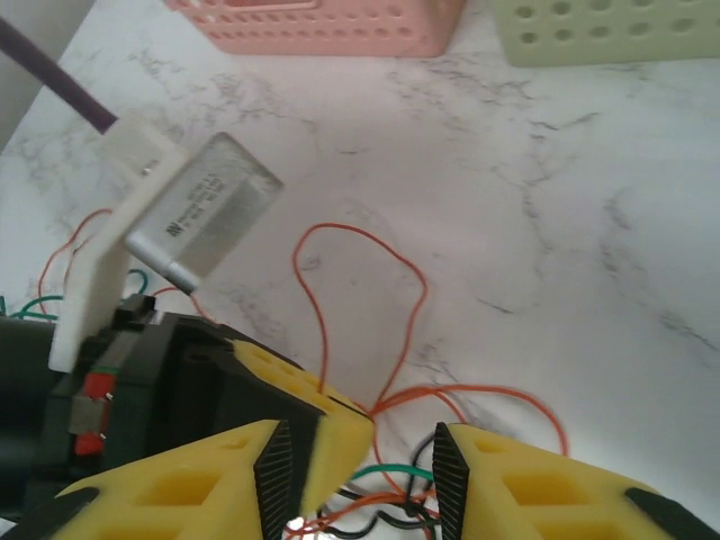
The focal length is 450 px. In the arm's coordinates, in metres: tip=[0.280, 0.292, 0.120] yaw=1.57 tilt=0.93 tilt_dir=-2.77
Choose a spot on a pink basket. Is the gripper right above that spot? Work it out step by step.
Pink basket: at (243, 27)
Where the gripper would land: (477, 448)
Error right in the picture ≈ -0.119 m
Error up in the picture ≈ 0.260 m
Picture right, in the arm's axes = (cos(yaw), sin(yaw)) = (cos(1.57), sin(1.57)) = (0.001, 1.000)
Picture up, in the arm's axes = (-sin(yaw), cos(yaw)) = (-1.000, 0.001)
Move = error right × picture right + error up × picture up = -0.119 × (0.001, 1.000) + 0.260 × (-1.000, 0.001) = (-0.260, -0.119) m
Target = tip + move = (0.280, 0.292) + (-0.260, -0.119) = (0.020, 0.173) m
Length of the move = √((-0.260)² + (-0.119)²) = 0.286 m
Lined up (within 0.02 m)? 0.286 ≥ 0.02, so no
